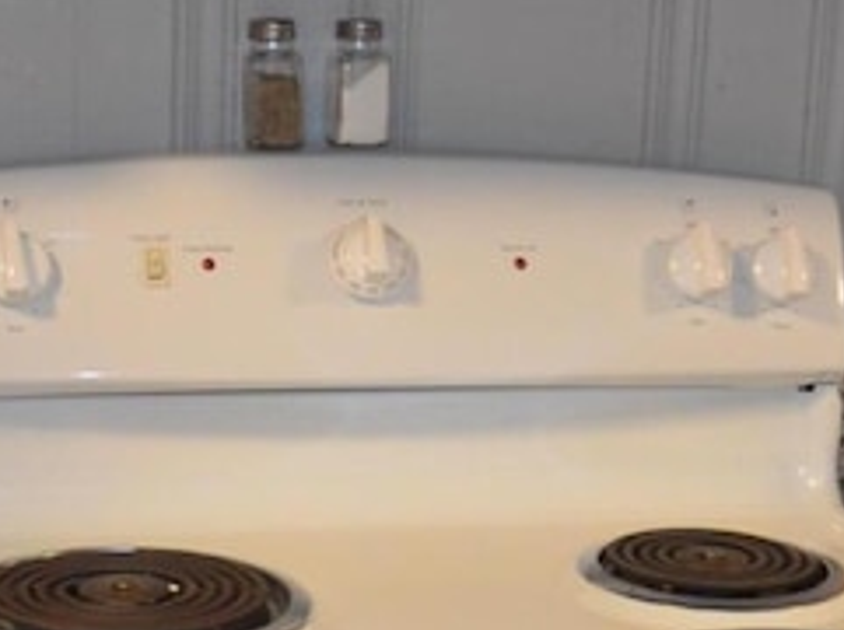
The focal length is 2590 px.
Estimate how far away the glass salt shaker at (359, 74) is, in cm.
189.5
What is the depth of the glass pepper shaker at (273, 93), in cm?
189.3
